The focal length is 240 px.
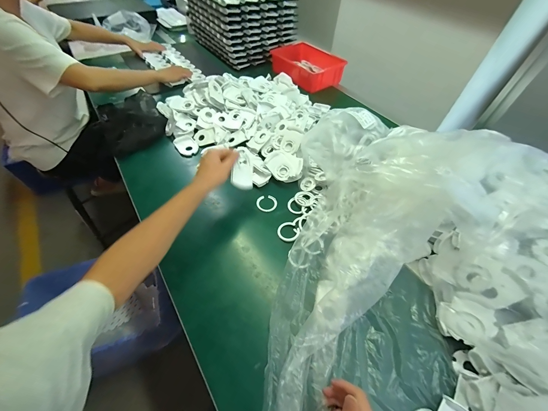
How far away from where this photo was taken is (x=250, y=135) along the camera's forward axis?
0.760 metres

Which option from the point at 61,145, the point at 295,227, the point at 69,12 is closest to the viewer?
the point at 295,227

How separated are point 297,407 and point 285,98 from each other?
0.852 meters

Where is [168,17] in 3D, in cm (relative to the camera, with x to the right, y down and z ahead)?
(-75.3, -134.7, 169.9)

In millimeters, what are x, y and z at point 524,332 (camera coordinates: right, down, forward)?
(395, 200, 375)

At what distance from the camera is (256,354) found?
407mm

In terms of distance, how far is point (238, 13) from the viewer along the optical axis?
1.005 metres

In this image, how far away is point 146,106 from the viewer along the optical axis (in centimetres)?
85.0

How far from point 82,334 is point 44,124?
1.059m

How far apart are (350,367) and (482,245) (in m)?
0.320

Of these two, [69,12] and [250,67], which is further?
[69,12]

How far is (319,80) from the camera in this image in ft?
3.309

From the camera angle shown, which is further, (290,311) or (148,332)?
(148,332)

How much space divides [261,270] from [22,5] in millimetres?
1239

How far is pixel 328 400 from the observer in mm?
362

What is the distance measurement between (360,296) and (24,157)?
1.410m

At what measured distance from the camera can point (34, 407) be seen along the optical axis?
8.55 inches

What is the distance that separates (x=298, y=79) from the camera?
1.061 meters

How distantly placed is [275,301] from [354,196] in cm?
26.5

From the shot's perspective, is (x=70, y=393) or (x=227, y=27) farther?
(x=227, y=27)

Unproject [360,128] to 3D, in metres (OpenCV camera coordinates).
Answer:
(0.241, -0.215, 0.665)

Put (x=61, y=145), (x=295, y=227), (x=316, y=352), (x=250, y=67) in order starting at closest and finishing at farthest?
(x=316, y=352)
(x=295, y=227)
(x=61, y=145)
(x=250, y=67)

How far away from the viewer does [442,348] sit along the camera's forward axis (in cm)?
42.3
